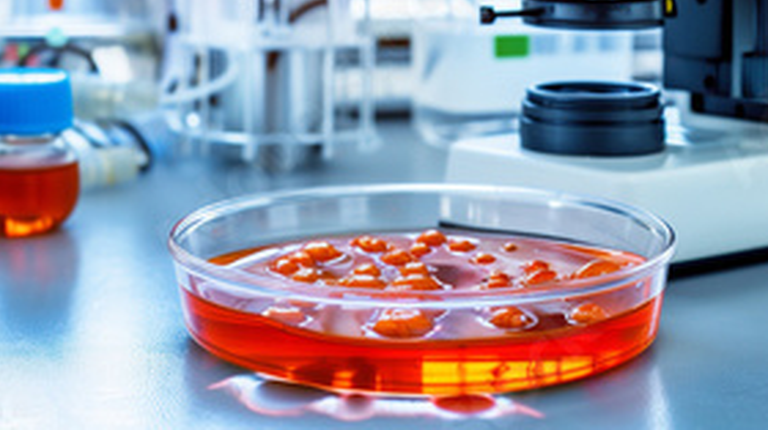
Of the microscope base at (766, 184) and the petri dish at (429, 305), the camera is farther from the microscope base.
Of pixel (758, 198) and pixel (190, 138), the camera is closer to pixel (758, 198).
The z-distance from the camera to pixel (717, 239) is five hundred thirty-four millimetres.
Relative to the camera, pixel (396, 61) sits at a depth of seven hundred seventy-three millimetres.
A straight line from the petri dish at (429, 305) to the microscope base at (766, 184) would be one hundred forty-six millimetres long.
